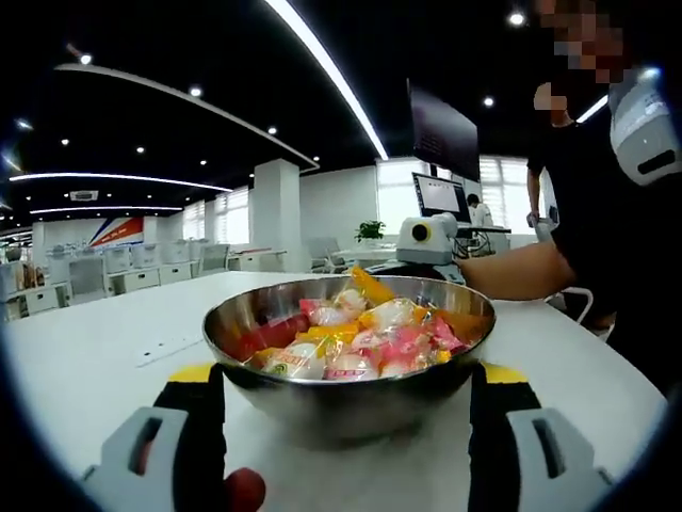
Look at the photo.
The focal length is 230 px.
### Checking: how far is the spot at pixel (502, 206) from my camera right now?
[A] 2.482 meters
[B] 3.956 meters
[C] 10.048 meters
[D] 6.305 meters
B

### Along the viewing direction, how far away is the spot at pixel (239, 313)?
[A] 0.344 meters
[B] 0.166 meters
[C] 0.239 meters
B

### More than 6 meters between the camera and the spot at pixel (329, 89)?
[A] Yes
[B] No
B

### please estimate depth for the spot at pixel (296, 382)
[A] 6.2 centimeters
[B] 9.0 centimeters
A

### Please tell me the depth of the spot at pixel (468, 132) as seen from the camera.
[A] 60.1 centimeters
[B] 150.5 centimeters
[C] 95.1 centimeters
C

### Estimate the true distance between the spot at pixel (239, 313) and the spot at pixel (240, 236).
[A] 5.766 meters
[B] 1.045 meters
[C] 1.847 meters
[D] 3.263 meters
A

